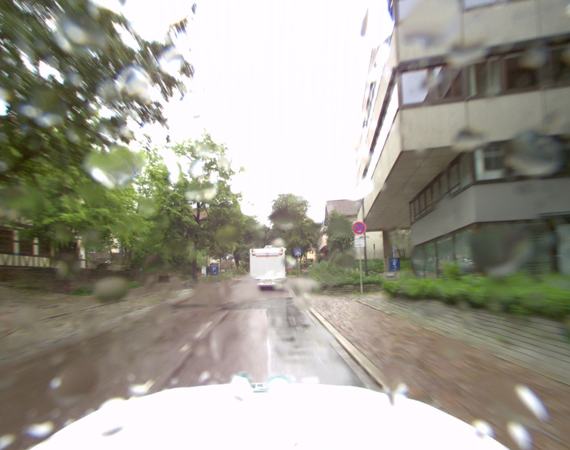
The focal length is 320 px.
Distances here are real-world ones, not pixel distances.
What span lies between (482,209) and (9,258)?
936 inches

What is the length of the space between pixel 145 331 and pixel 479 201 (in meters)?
12.6

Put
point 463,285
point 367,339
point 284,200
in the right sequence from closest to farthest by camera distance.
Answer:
point 367,339 < point 463,285 < point 284,200

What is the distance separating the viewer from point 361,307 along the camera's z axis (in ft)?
34.8

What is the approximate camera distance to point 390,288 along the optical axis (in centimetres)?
1054

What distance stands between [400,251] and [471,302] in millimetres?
36841

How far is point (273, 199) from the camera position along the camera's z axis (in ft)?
162

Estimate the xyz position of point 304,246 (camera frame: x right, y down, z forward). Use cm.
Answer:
(236, 288, 4257)

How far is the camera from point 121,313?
10561 mm

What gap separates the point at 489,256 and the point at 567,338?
9027mm

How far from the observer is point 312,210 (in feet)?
174

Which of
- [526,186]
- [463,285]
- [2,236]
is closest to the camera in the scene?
[463,285]

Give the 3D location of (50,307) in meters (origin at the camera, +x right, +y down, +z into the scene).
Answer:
(-9.21, 3.17, 11.44)

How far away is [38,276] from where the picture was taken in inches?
628

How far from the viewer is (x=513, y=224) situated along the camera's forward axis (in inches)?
511

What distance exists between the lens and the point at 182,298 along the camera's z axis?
15464mm

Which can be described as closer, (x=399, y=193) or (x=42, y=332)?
(x=42, y=332)

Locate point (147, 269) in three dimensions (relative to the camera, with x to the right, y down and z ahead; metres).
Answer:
(-11.84, 3.78, 26.12)

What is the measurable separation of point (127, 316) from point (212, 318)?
10.4 ft

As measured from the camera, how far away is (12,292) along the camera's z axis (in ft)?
48.1

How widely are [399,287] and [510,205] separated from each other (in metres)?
6.22

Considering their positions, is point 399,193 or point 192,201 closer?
point 399,193

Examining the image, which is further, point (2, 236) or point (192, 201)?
point (192, 201)
